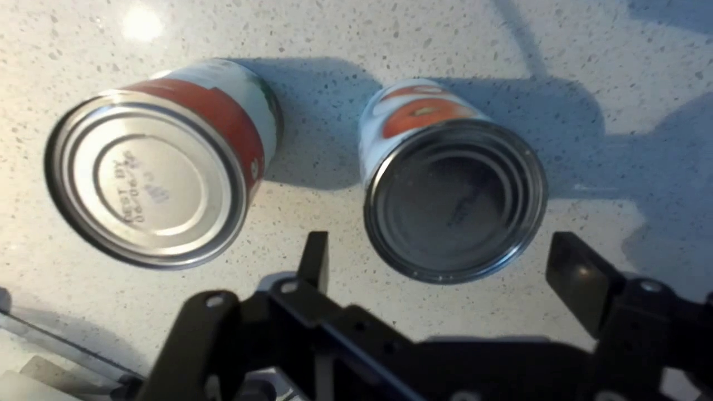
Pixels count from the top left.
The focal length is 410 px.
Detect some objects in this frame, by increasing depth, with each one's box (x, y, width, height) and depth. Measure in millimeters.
- tin can: [45, 59, 238, 209], 156 mm
- tin can: [359, 79, 188, 205], 162 mm

